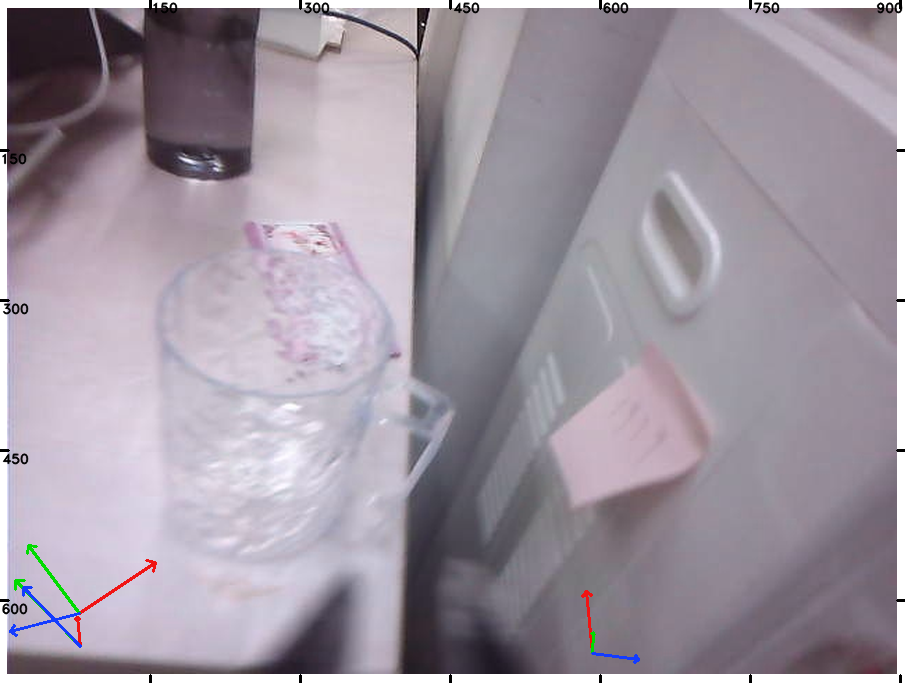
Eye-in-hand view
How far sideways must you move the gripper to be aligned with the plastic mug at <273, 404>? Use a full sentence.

The left/right gap between the gripper fingers and the plastic mug at <273, 404> measures 54 millimeters to the left.

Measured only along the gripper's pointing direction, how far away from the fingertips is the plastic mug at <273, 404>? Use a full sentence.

To be level with the plastic mug at <273, 404>, the gripper must still advance 105 millimeters.

